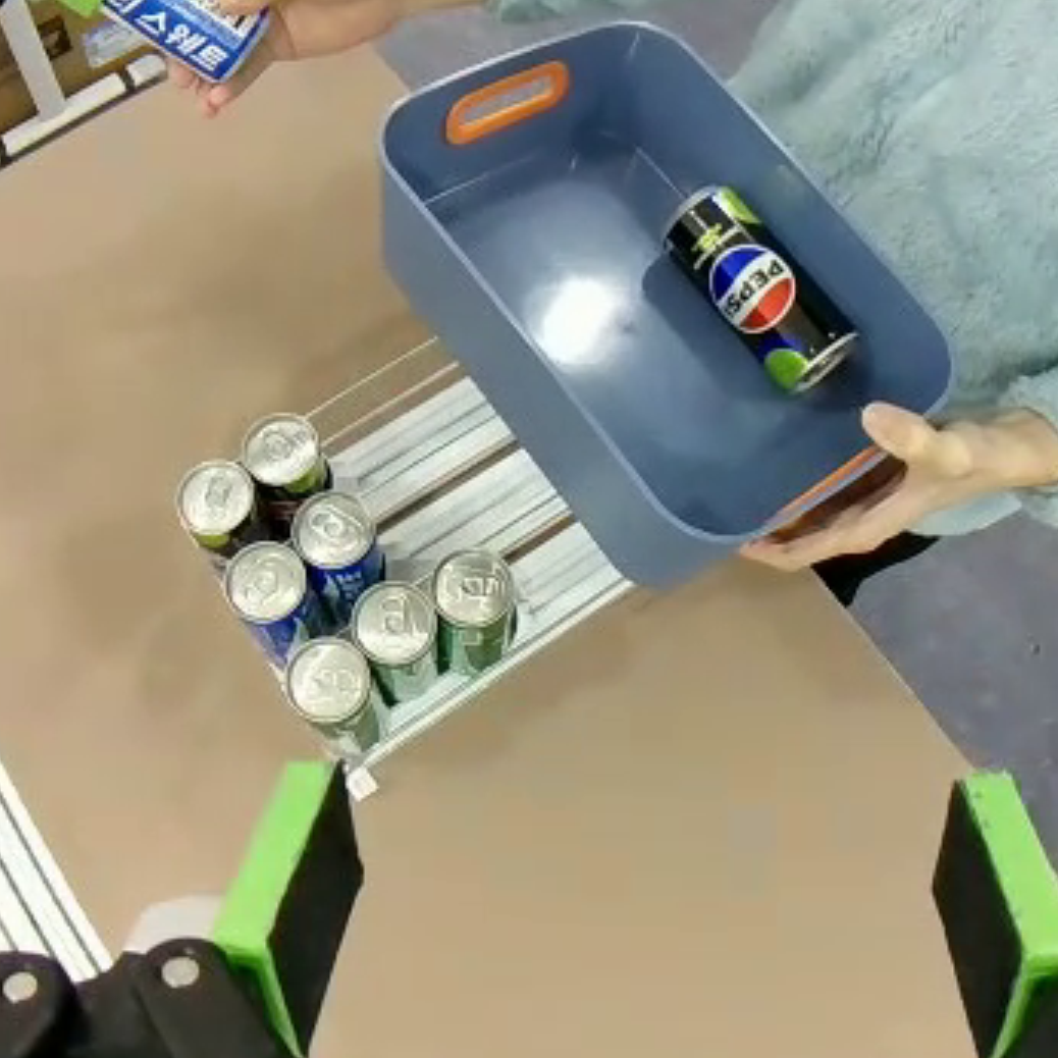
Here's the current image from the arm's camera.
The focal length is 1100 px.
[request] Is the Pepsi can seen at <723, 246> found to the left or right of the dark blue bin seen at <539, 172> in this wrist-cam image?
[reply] right
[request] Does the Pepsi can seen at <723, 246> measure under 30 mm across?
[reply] no
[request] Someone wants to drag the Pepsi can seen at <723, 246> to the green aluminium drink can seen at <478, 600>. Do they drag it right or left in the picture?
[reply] left
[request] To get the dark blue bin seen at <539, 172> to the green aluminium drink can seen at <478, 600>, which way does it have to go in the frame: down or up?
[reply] down
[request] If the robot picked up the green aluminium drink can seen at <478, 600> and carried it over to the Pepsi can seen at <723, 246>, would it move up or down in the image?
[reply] up
